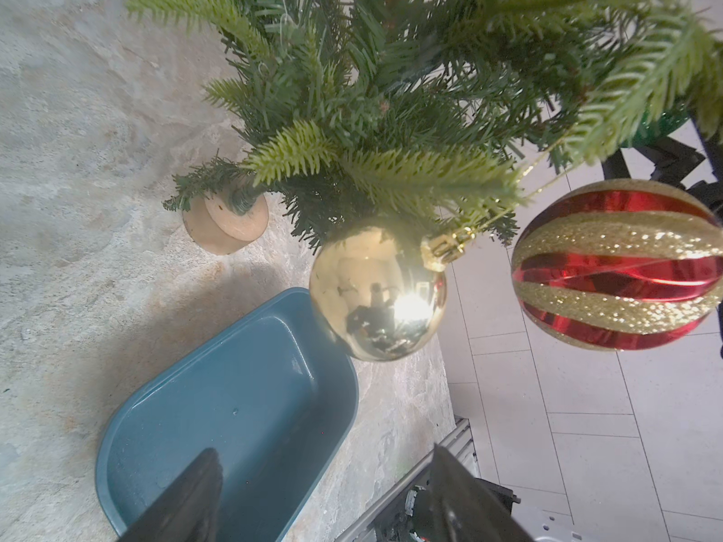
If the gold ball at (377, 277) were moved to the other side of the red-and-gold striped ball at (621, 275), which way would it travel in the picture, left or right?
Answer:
Right.
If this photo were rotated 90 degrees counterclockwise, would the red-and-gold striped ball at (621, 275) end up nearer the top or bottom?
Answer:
Top.
